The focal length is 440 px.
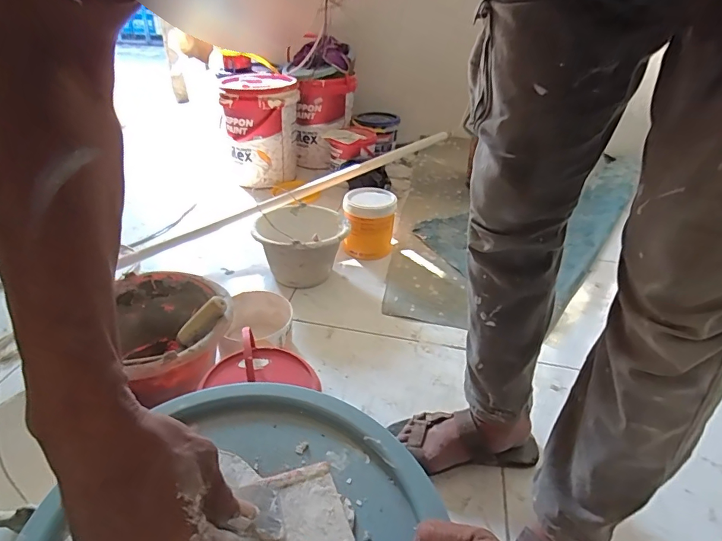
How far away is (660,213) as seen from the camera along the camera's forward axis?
0.432 metres

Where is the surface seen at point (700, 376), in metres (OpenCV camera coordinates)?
(0.317, 0.100, 0.457)

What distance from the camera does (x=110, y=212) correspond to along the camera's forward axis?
0.936 feet

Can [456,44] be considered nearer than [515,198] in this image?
No

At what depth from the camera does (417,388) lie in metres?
0.936

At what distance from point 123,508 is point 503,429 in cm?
66.2

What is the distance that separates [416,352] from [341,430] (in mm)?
659

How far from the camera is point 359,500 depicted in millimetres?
342

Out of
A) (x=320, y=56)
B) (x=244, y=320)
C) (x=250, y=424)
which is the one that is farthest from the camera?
(x=320, y=56)

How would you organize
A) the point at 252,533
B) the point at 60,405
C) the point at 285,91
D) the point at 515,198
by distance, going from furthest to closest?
1. the point at 285,91
2. the point at 515,198
3. the point at 252,533
4. the point at 60,405

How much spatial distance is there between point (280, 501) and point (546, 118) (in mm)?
460

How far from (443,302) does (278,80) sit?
1.173 metres

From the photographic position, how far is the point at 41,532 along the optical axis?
0.289m

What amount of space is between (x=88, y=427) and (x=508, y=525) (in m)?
0.689

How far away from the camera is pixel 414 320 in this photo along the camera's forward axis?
1.126 m

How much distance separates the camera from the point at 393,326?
1100mm

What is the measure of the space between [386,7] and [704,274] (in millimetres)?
1934

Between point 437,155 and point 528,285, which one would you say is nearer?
point 528,285

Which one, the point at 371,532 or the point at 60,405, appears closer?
the point at 60,405

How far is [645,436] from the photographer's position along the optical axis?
1.635ft

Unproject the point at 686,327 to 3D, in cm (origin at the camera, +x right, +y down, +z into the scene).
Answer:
(28.9, 5.1, 43.3)

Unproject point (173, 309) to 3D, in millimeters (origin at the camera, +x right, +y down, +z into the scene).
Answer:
(-398, 84, 902)

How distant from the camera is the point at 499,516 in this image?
28.83 inches
